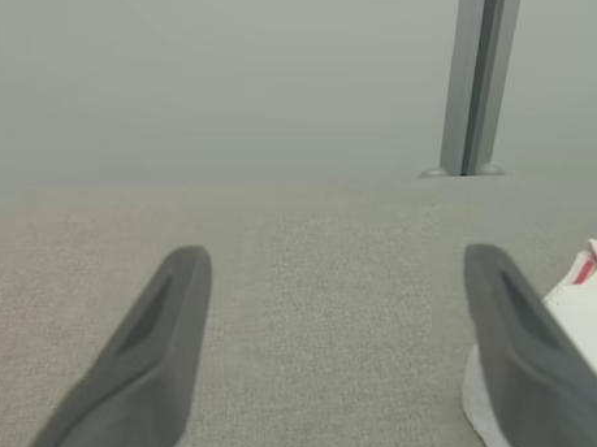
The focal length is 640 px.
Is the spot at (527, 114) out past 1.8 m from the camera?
Nope
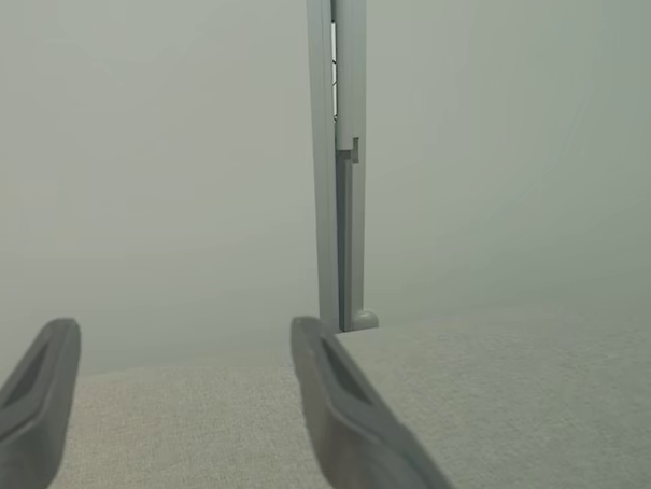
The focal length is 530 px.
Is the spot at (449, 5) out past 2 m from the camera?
Nope
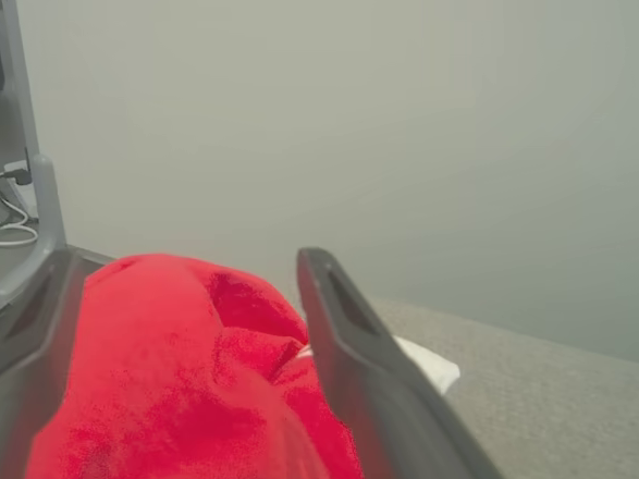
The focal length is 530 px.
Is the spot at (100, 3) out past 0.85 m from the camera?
Nope
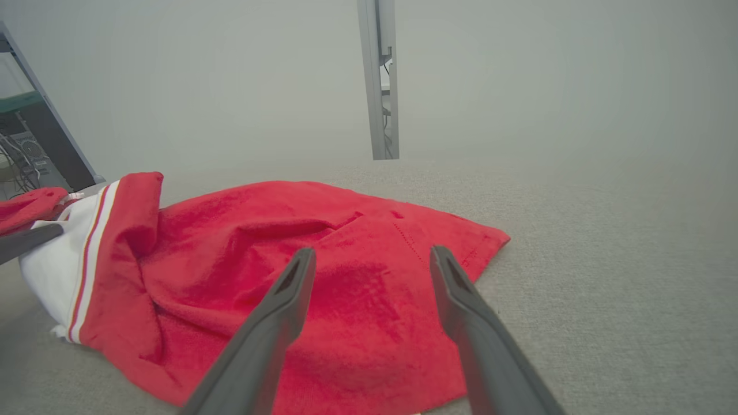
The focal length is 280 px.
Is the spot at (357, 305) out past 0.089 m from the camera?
Yep
